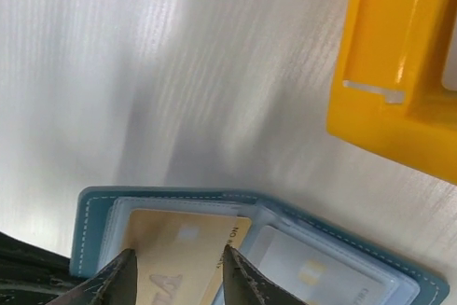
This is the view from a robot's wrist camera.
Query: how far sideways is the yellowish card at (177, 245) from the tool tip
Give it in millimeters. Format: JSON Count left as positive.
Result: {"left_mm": 1}
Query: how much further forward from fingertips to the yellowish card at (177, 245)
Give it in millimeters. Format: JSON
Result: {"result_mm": 6}
